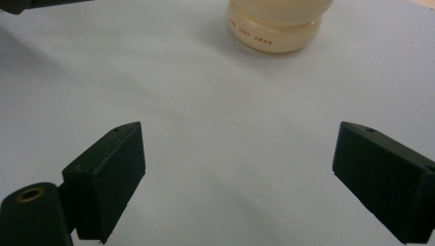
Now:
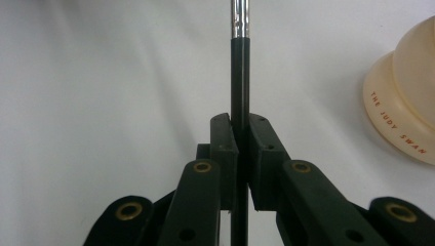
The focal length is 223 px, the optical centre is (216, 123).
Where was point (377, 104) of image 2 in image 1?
[234, 25]
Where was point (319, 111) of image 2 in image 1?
[203, 47]
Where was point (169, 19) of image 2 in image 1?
[65, 23]
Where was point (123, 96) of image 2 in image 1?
[41, 86]
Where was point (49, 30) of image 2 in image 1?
out of view
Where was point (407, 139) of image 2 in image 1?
[258, 38]
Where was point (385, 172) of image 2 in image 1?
[258, 68]
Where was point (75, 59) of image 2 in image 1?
out of view
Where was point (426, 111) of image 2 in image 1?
[254, 12]
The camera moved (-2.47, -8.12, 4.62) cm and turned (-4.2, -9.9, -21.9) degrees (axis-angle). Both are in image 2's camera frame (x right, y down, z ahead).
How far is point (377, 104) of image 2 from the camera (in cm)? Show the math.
Match in image 1: (234, 25)
Lens distortion: small
With the camera's turn undone = (234, 25) rotated by (4.2, 9.9, 21.9) degrees = (316, 23)
Parallax in y = 23 - 104 = -81 px
Pixels from centre = 23 - 123 = -100 px
Depth = (focal length * move down - pixels from centre * move ahead) / parallax = (223 * (-8.12) - (-100) * 4.62) / (-81) = (-1810.76 - (-462)) / (-81) = -1348.76 / (-81) = 16.7 cm
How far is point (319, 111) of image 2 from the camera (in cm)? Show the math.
Match in image 1: (203, 47)
Lens distortion: small
With the camera's turn undone = (203, 47) rotated by (4.2, 9.9, 21.9) degrees = (275, 35)
Parallax in y = 35 - 111 = -76 px
Pixels from centre = 35 - 123 = -88 px
Depth = (focal length * move down - pixels from centre * move ahead) / parallax = (223 * (-8.12) - (-88) * 4.62) / (-76) = (-1810.76 - (-406.56)) / (-76) = -1404.2 / (-76) = 18.5 cm
